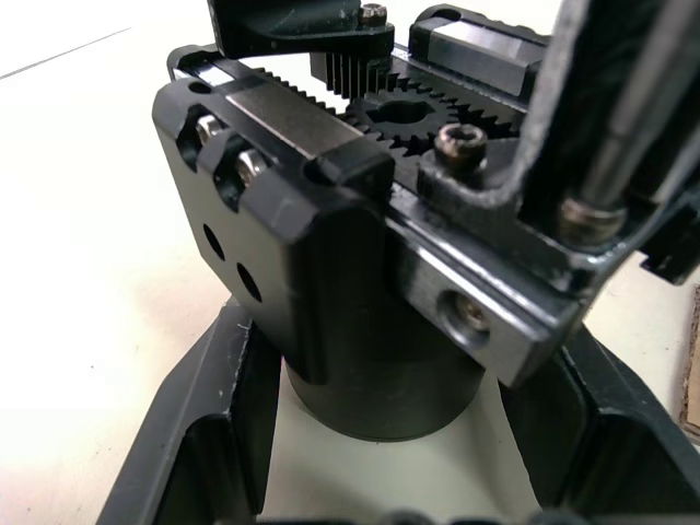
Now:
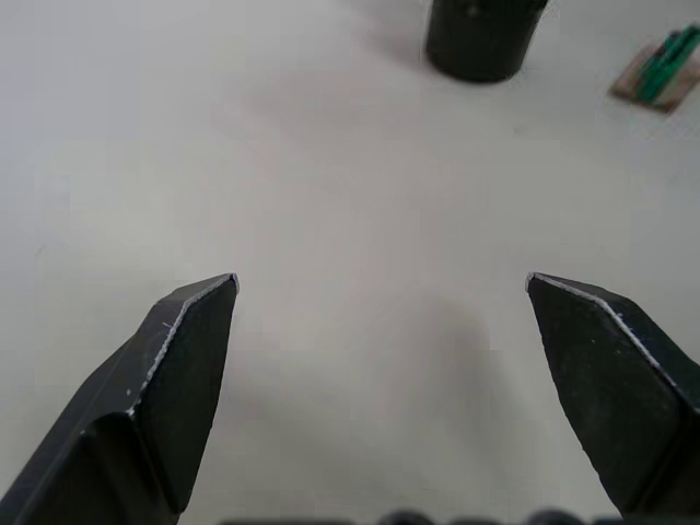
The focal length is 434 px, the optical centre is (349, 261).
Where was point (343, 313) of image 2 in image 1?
out of view
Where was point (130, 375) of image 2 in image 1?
on the gripper
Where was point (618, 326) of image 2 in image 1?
on the gripper
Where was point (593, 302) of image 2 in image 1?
on the gripper
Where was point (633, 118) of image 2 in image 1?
out of view
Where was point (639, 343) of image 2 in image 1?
on the gripper
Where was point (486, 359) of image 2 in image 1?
out of view
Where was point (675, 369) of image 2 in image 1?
on the gripper
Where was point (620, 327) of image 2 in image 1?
on the gripper
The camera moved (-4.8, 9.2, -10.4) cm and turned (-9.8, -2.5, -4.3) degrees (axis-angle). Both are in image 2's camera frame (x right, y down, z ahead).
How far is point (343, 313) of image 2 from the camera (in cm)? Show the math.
In image 1: out of view, so can't triangulate
Estimated depth ≈ 12.7 cm
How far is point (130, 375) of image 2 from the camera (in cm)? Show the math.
In image 1: it moves with the camera, so can't triangulate
Estimated depth ≈ 6.1 cm
